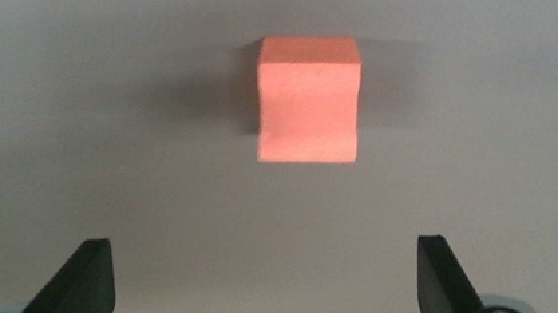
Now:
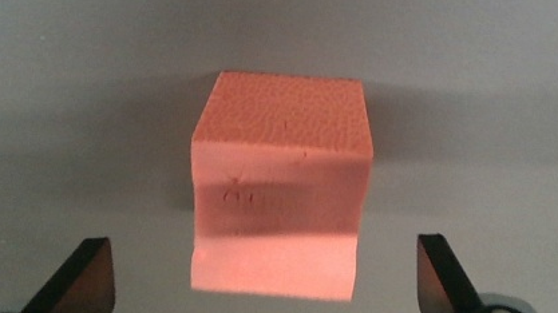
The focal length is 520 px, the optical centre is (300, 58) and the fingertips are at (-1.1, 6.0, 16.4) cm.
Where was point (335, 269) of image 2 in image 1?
[342, 143]
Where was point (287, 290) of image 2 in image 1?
[316, 157]
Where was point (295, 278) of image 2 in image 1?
[319, 148]
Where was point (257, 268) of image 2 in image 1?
[297, 147]
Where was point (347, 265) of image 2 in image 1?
[350, 141]
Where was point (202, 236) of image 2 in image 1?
[266, 122]
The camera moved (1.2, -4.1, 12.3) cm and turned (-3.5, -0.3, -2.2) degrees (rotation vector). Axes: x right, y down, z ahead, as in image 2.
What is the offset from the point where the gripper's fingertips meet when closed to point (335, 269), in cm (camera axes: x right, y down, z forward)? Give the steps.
In image 1: (342, 143)
Lens distortion: small
Corrected for the turn = (342, 143) rotated by (3.5, 0.3, 2.2) degrees = (342, 112)
Parallax in y = 112 - 269 = -157 px
Pixels from centre = 112 - 58 = 54 px
Depth = (focal length * move down - pixels from centre * move ahead) / parallax = (520 * (-4.1) - 54 * 12.3) / (-157) = (-2132 - 664.2) / (-157) = -2796.2 / (-157) = 17.8 cm
Right of the camera = (x - centre x) * depth / focal length = (335 - 300) * 17.8 / 520 = 1.2 cm
Down from the camera = (y - centre y) * depth / focal length = (269 - 58) * 17.8 / 520 = 7.2 cm
Offset = (right, down, depth) - fingertips = (1.2, 7.2, 17.8) - (-1.1, 6.0, 16.4) = (2.3, 1.2, 1.4) cm
Is that point where the fingertips would close? maybe
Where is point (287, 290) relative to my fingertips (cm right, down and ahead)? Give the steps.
In image 1: (316, 157)
Lens distortion: small
Corrected for the turn = (316, 157) rotated by (3.5, 0.3, 2.2) degrees = (315, 125)
Parallax in y = 125 - 290 = -165 px
Pixels from centre = 125 - 58 = 67 px
Depth = (focal length * move down - pixels from centre * move ahead) / parallax = (520 * (-4.1) - 67 * 12.3) / (-165) = (-2132 - 824.1) / (-165) = -2956.1 / (-165) = 17.9 cm
Right of the camera = (x - centre x) * depth / focal length = (287 - 300) * 17.9 / 520 = -0.4 cm
Down from the camera = (y - centre y) * depth / focal length = (290 - 58) * 17.9 / 520 = 8.0 cm
Offset = (right, down, depth) - fingertips = (-0.4, 8.0, 17.9) - (-1.1, 6.0, 16.4) = (0.7, 2.0, 1.5) cm
Is that point where the fingertips would close? no
